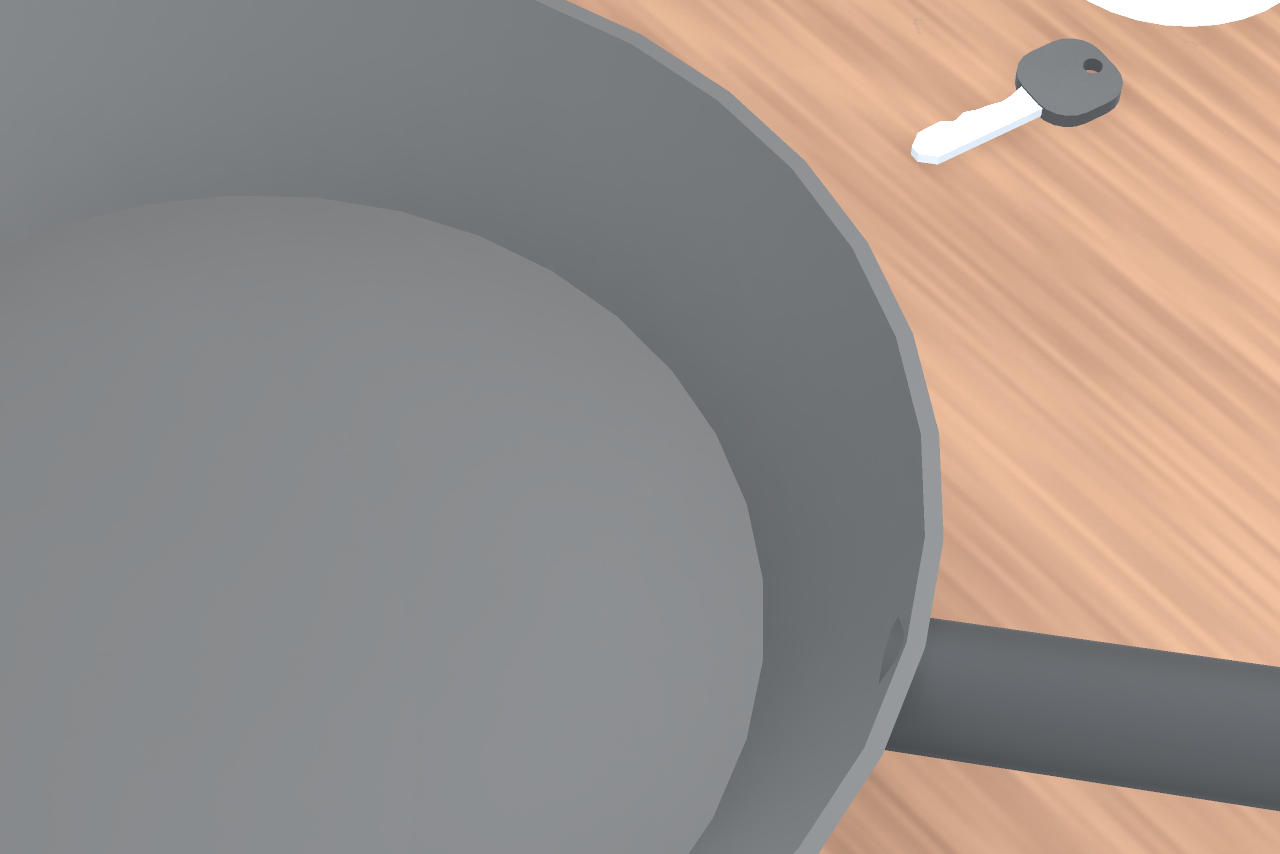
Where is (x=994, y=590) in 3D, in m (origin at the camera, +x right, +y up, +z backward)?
(0.062, -0.029, -0.544)

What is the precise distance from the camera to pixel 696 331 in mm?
561

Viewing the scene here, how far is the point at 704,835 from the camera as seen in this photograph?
50.8cm

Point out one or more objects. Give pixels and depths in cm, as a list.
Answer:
- key (1038,93): 61.0 cm

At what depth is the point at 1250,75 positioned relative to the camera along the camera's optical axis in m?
0.62

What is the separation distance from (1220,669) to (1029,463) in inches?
3.70

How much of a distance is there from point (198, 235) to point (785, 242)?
4.56 inches

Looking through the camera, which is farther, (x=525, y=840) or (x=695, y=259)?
(x=695, y=259)

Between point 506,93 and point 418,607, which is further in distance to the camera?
point 506,93

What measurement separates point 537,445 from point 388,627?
0.151 feet

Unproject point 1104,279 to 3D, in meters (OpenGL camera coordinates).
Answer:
(0.088, 0.028, -0.586)

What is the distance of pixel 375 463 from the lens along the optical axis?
55.3cm

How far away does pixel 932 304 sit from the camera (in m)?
0.58

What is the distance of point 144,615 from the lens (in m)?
0.53

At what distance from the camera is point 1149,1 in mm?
622

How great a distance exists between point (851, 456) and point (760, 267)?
4.4cm

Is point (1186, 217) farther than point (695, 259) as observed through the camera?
Yes

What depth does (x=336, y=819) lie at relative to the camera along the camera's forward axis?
0.51 meters
